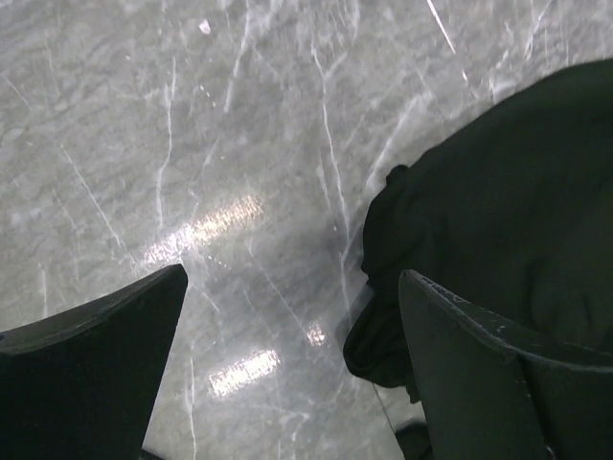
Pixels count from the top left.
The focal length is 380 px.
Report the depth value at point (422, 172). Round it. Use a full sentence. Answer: Point (422, 172) appears at a camera distance of 0.27 metres.
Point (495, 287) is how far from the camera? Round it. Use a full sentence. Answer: The estimated depth of point (495, 287) from the camera is 0.29 metres.
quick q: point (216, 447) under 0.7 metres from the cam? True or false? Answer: true
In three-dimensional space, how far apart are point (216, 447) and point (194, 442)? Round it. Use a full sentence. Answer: The distance from point (216, 447) to point (194, 442) is 0.02 metres.
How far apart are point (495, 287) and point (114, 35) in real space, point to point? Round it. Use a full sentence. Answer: The actual distance between point (495, 287) and point (114, 35) is close to 0.35 metres.
